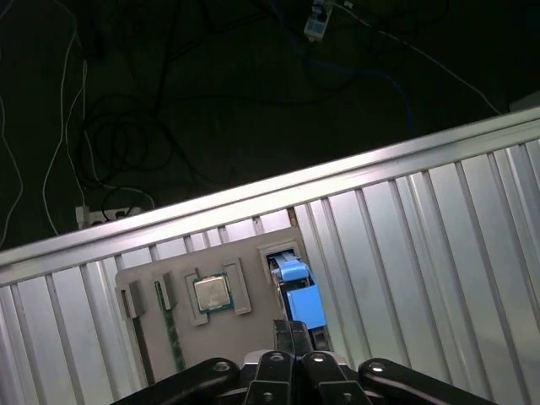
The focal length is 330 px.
The real width of the processor chip is roughly thirty-five millimetres.
